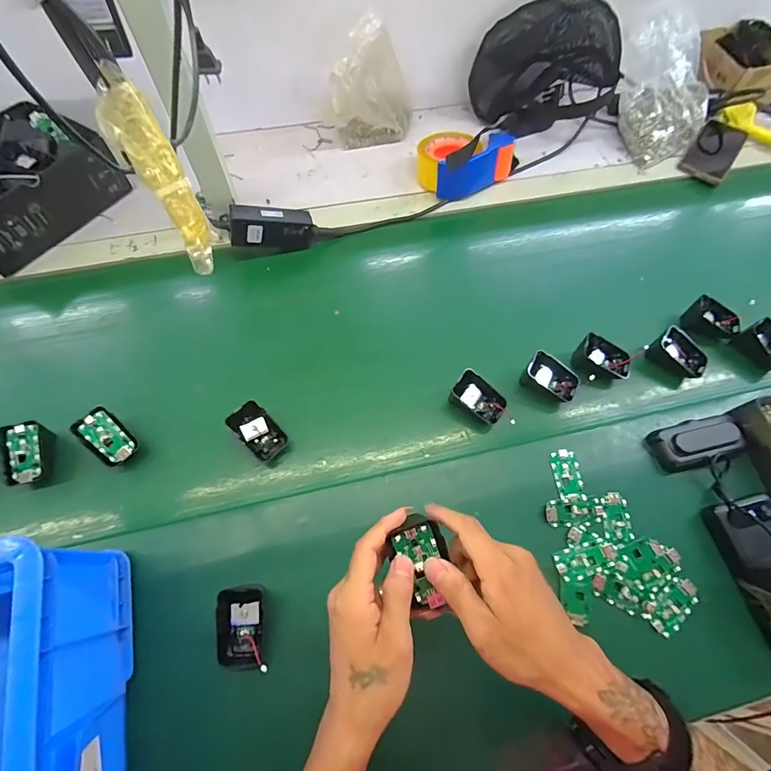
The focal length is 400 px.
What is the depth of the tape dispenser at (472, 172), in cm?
67.6
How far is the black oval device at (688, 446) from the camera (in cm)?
48.4
